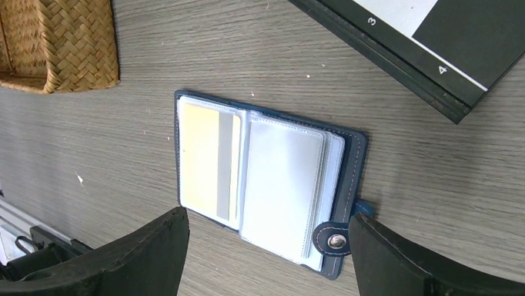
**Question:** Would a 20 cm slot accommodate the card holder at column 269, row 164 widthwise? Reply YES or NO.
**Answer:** YES

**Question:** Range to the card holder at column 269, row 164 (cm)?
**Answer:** 22.4 cm

